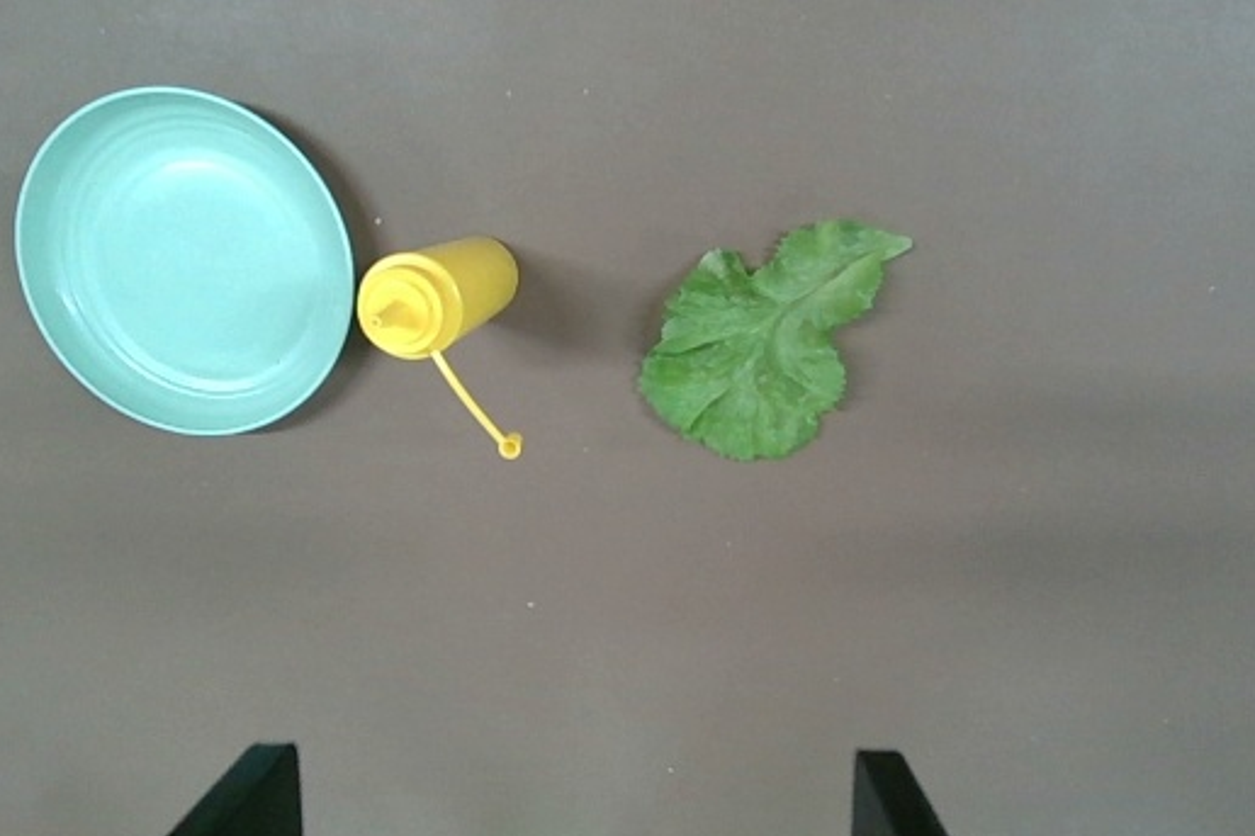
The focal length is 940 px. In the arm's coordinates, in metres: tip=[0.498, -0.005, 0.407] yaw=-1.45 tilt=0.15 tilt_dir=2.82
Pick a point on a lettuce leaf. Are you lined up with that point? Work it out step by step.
Lettuce leaf: pixel (743, 370)
Where the gripper would land: (667, 359)
Error right in the picture ≈ 0.043 m
Error up in the picture ≈ -0.007 m
Picture right, in the arm's axes = (cos(yaw), sin(yaw)) = (cos(-1.45), sin(-1.45)) = (0.121, -0.993)
Picture up, in the arm's axes = (-sin(yaw), cos(yaw)) = (0.993, 0.121)
Move = error right · picture right + error up · picture up = 0.043 · (0.121, -0.993) + (-0.007) · (0.993, 0.121) = (-0.002, -0.044) m
New position = tip + move = (0.498, -0.005) + (-0.002, -0.044) = (0.496, -0.049) m
Distance to move = √((-0.002)² + (-0.044)²) = 0.044 m
Lined up (within 0.02 m)? 0.044 ≥ 0.02, so no
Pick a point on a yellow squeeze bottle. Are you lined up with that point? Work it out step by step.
Yellow squeeze bottle: pixel (429, 297)
Where the gripper would land: (667, 359)
Error right in the picture ≈ -0.097 m
Error up in the picture ≈ 0.052 m
Picture right, in the arm's axes = (cos(yaw), sin(yaw)) = (cos(-1.45), sin(-1.45)) = (0.121, -0.993)
Picture up, in the arm's axes = (-sin(yaw), cos(yaw)) = (0.993, 0.121)
Move = error right · picture right + error up · picture up = -0.097 · (0.121, -0.993) + 0.052 · (0.993, 0.121) = (0.040, 0.103) m
New position = tip + move = (0.498, -0.005) + (0.040, 0.103) = (0.538, 0.098) m
Distance to move = √(0.040² + 0.103²) = 0.110 m
Lined up (within 0.02 m)? 0.110 ≥ 0.02, so no
